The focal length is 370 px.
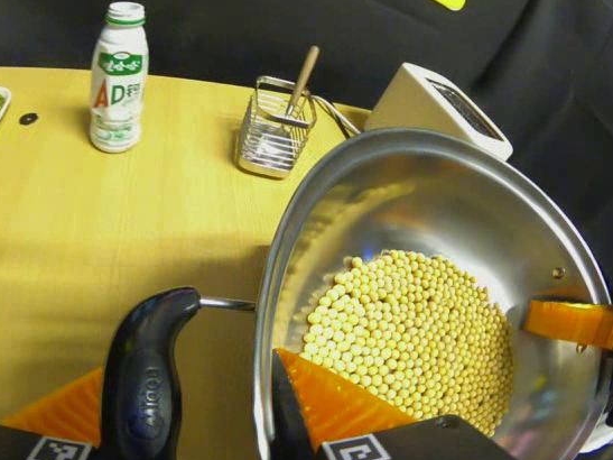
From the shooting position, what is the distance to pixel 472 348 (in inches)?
9.16

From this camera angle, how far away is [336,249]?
21.9cm

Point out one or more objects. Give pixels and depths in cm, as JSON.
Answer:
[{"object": "black handle", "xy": [152, 395], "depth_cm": 7.9}]

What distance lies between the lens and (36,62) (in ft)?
1.403

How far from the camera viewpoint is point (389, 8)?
59.3 cm

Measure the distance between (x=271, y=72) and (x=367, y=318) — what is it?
0.597 meters

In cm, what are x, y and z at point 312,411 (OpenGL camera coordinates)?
(0.5, -6.1, -9.5)

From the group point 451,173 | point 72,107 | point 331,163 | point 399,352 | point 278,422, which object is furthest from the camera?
point 72,107

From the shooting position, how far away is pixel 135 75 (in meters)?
0.313

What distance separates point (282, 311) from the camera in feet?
0.585

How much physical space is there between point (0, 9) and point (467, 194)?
705 millimetres

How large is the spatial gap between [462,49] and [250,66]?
560mm

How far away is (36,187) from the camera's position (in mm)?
308

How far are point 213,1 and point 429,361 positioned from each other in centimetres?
63.0

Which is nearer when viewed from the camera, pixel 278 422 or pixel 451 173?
pixel 278 422

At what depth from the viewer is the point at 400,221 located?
0.822 feet

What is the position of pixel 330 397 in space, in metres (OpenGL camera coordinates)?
(0.011, -0.060, -0.103)

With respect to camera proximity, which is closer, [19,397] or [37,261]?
[19,397]
